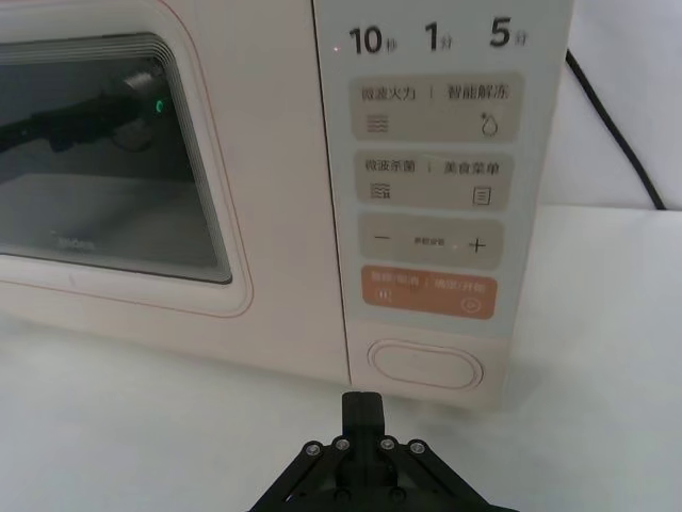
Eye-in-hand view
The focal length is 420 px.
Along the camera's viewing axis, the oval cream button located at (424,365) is 21 cm out.
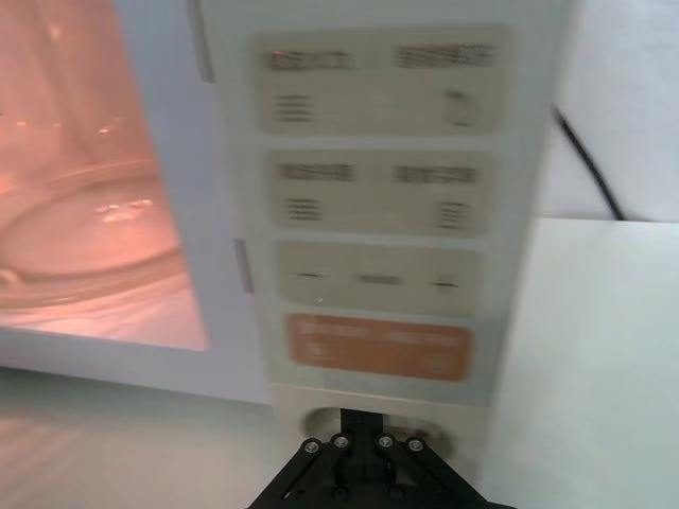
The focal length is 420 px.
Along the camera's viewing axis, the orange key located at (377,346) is 13 cm out.
